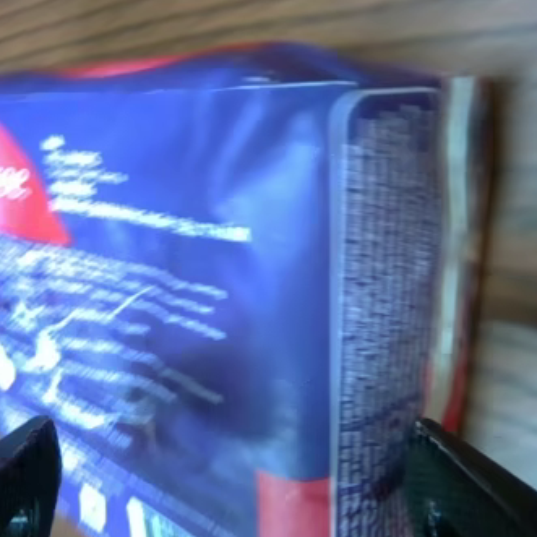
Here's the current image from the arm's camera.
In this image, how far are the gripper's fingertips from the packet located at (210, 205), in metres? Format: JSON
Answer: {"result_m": 0.045}
